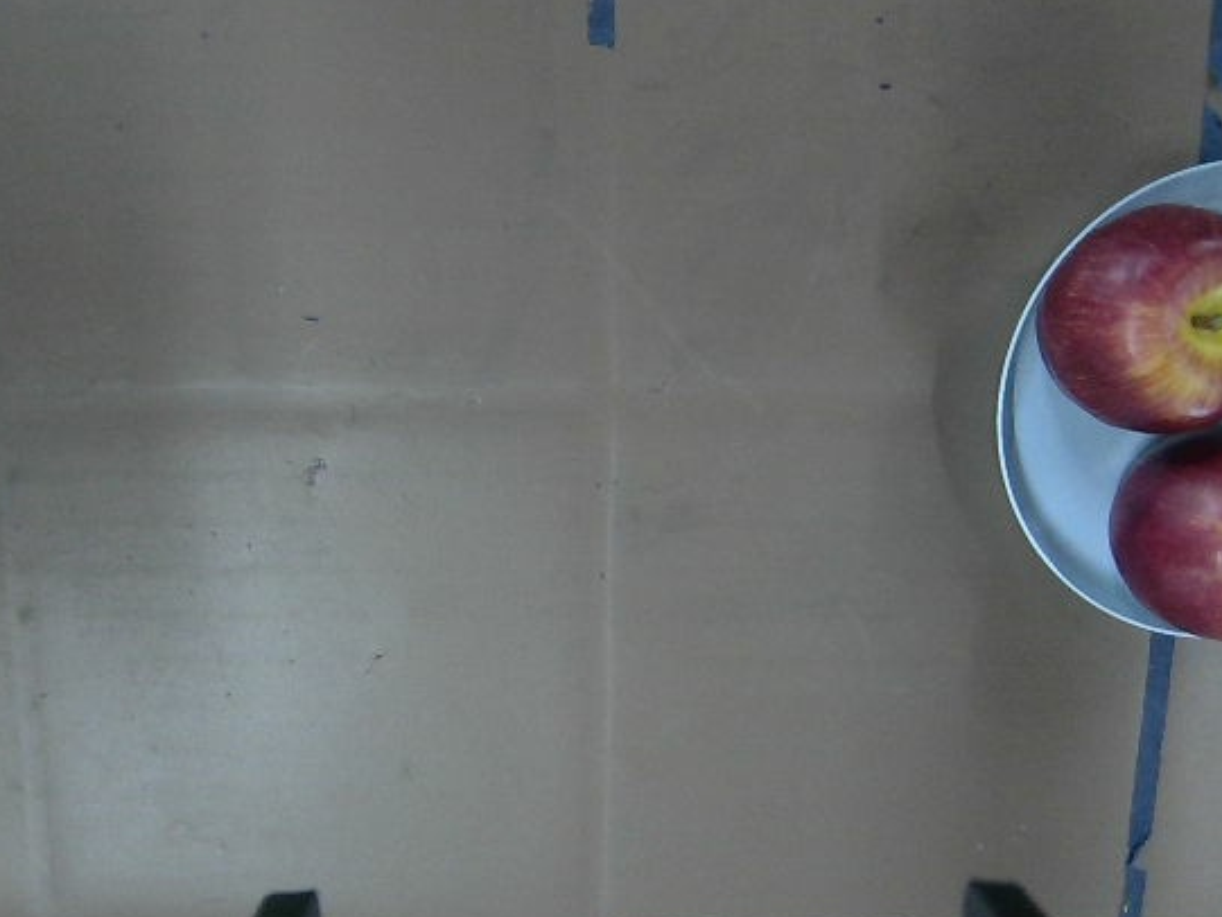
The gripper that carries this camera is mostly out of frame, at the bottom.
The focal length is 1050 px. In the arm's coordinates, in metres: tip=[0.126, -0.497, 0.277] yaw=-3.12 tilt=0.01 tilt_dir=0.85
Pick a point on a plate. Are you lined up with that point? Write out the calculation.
Plate: at (1026, 477)
Spot straight below the gripper: (598, 602)
Offset right in the image ≈ 0.166 m
Offset up in the image ≈ 0.048 m
Image right, in the arm's axes = (cos(yaw), sin(yaw)) = (cos(-3.12), sin(-3.12)) = (-1.000, -0.022)
Image up, in the arm's axes = (-sin(yaw), cos(yaw)) = (0.022, -1.000)
Move = offset right × image right + offset up × image up = 0.166 × (-1.000, -0.022) + 0.048 × (0.022, -1.000) = (-0.165, -0.052) m
Target = tip + move = (0.126, -0.497) + (-0.165, -0.052) = (-0.039, -0.549) m
Length of the move = √((-0.165)² + (-0.052)²) = 0.173 m
Lined up (within 0.02 m)? 0.173 ≥ 0.02, so no
